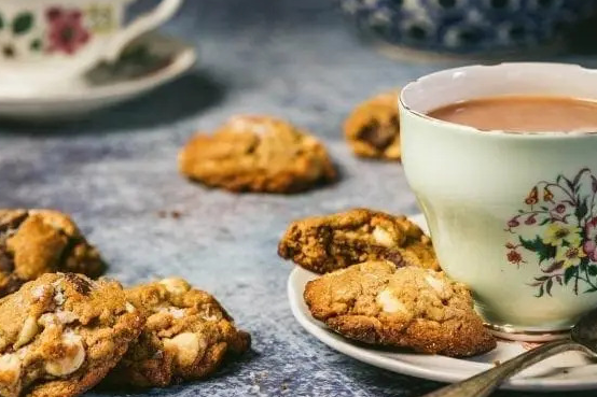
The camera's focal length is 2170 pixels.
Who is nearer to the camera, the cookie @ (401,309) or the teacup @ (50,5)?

the cookie

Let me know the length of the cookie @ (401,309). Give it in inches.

2.4 in

